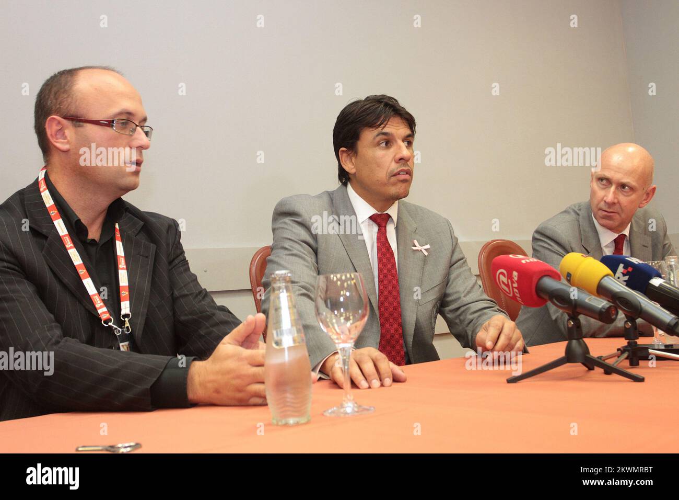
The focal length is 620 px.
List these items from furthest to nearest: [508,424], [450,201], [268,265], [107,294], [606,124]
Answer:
[606,124], [450,201], [268,265], [107,294], [508,424]

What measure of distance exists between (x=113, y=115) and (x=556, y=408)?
153 cm

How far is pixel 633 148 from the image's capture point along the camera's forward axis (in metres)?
2.95

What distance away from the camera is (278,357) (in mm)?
998

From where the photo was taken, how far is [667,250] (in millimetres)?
2934

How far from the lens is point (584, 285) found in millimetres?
1413

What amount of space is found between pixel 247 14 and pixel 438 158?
1.54m

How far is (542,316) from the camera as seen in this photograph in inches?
102

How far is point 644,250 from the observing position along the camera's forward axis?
283 cm

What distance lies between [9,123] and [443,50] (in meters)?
2.75

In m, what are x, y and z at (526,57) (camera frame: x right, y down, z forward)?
(1.42, -1.46, 4.68)

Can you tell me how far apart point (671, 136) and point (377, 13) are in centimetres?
282

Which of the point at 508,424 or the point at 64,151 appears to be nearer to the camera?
the point at 508,424

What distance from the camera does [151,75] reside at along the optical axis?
2.85 metres

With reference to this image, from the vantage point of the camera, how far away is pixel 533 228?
15.0 feet

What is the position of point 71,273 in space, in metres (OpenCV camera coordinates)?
(-0.71, 0.06, 1.64)

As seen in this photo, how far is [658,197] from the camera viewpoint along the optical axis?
5.13 metres

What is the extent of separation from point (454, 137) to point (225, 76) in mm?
1706

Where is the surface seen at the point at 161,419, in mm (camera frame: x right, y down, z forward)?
(-331, 314, 1141)

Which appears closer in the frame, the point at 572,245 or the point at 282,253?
the point at 282,253

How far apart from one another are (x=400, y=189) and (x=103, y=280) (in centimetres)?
127

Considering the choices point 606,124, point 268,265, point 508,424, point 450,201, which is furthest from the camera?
point 606,124
